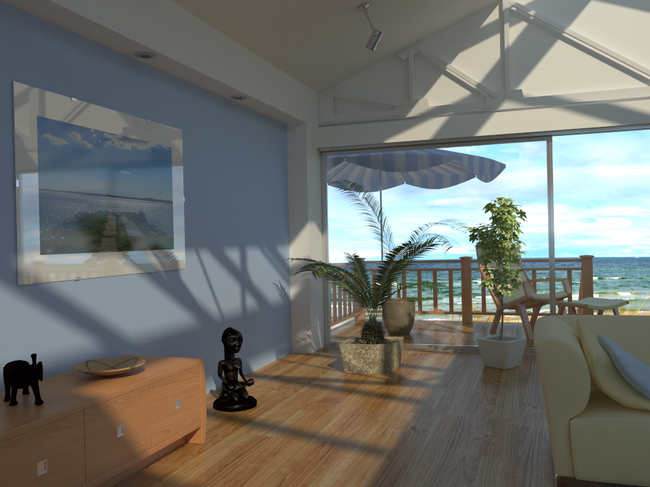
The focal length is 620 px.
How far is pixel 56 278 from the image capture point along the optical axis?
307 centimetres

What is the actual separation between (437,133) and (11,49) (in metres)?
3.85

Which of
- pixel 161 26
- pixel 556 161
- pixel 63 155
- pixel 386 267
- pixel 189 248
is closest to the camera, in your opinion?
pixel 63 155

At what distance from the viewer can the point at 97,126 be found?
337cm

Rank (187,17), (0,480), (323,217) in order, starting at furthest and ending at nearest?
1. (323,217)
2. (187,17)
3. (0,480)

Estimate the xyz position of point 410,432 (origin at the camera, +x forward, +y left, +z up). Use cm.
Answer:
(346, -48, -106)

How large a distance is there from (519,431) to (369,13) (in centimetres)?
331

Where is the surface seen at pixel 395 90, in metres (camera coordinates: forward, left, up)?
(6.00, -0.68, 1.48)

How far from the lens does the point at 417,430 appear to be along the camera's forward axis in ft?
11.5

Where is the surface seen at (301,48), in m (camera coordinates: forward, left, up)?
(5.05, 0.19, 1.60)

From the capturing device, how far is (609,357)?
273 centimetres

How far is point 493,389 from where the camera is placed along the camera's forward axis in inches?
172

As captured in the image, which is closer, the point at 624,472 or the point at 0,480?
the point at 0,480

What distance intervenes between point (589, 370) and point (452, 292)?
3244mm

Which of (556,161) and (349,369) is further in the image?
(556,161)

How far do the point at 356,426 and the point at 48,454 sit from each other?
1798mm

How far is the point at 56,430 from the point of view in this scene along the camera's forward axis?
7.66ft

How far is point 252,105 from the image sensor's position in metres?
5.07

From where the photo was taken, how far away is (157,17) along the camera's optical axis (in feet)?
11.8

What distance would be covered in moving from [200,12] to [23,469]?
9.55 ft

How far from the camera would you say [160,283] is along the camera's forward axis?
12.9 ft

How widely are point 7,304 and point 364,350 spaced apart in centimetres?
283

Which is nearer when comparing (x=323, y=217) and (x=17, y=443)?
(x=17, y=443)
